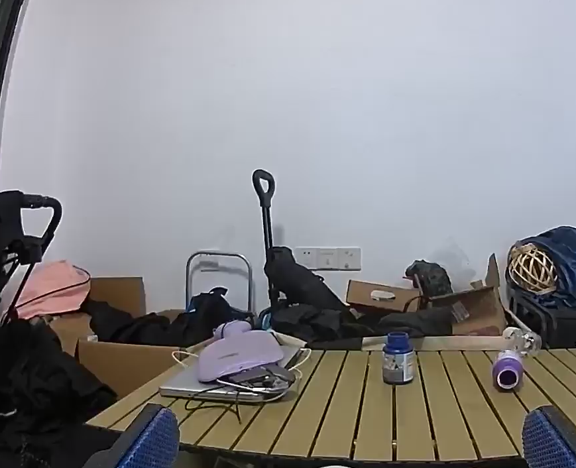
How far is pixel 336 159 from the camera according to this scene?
1.585 m

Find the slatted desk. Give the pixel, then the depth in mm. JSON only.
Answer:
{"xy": [439, 431], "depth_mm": 537}

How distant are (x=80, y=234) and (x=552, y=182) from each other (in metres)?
2.143

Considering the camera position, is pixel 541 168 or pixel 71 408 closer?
pixel 71 408

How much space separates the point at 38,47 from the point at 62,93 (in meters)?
0.320

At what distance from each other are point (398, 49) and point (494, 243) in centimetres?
88.7

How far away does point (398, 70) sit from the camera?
153.8cm

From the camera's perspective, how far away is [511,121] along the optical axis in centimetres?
142.5

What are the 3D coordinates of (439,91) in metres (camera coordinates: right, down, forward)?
(0.583, -0.593, 1.497)

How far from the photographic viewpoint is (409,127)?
4.987ft

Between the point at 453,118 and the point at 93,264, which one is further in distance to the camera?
the point at 93,264

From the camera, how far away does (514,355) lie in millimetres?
684

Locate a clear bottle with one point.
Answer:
[523,339]

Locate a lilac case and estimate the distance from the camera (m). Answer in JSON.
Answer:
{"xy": [240, 359], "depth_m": 0.785}

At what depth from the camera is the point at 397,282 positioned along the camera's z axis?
4.962 feet

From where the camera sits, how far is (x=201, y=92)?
5.668 feet

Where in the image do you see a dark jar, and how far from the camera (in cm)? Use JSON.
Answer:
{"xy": [397, 358], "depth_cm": 74.6}

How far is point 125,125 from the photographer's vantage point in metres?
1.813

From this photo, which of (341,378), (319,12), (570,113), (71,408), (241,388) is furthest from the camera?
(319,12)

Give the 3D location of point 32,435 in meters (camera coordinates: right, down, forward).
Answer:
(-0.680, 0.472, 0.804)

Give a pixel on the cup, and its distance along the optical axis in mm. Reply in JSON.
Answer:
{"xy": [508, 372], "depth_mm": 657}

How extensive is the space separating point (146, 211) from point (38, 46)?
113.4 centimetres

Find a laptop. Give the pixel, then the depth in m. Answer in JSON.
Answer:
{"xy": [220, 388], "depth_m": 0.713}
